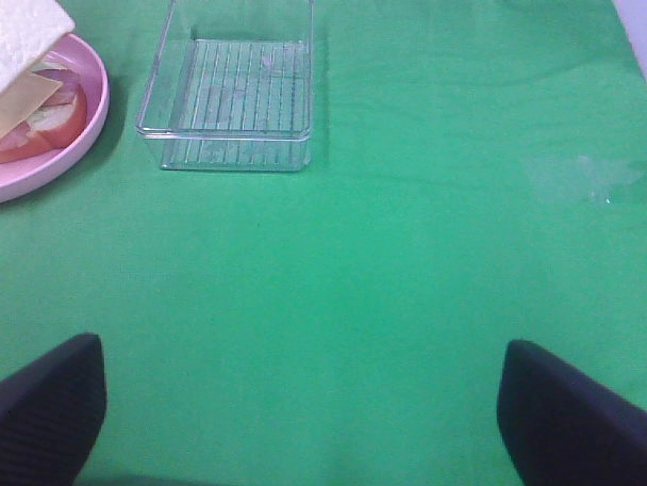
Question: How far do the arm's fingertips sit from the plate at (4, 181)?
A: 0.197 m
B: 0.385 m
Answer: B

